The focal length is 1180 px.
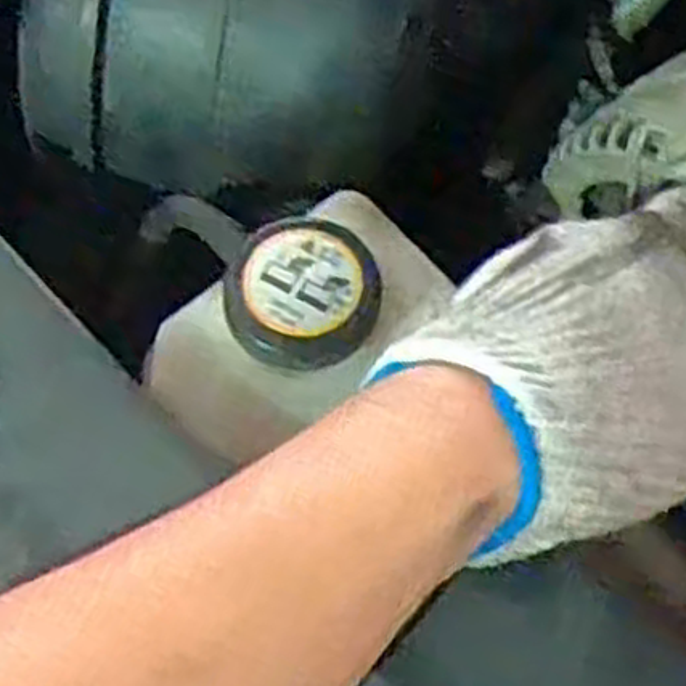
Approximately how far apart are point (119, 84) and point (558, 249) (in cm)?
17.6

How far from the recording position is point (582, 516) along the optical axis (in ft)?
0.972

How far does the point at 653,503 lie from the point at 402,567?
68 millimetres

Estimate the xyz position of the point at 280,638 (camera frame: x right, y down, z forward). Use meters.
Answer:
(-0.014, 0.068, 0.280)

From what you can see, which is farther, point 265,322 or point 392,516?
point 265,322

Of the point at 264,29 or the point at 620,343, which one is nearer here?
the point at 620,343

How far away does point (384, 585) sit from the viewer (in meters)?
0.288

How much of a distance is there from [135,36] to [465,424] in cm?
20.0

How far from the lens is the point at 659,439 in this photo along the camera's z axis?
0.293m

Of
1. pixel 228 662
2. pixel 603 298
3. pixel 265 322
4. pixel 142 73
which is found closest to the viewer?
pixel 228 662

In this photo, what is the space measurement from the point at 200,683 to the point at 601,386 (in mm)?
117

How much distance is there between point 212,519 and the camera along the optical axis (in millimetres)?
285

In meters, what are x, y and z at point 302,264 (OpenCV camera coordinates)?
(-0.012, -0.025, 0.368)

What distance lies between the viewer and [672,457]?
0.297m

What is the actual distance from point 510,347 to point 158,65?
18.4cm

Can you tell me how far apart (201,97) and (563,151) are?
162mm

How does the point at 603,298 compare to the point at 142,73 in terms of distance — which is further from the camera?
the point at 142,73

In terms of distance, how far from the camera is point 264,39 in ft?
1.401

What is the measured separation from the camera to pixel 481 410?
290 millimetres

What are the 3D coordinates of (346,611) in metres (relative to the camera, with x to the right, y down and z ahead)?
(0.001, 0.063, 0.286)

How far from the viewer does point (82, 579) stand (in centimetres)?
28.6

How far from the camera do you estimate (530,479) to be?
0.287m

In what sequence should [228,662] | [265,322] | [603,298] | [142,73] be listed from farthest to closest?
[142,73] → [265,322] → [603,298] → [228,662]
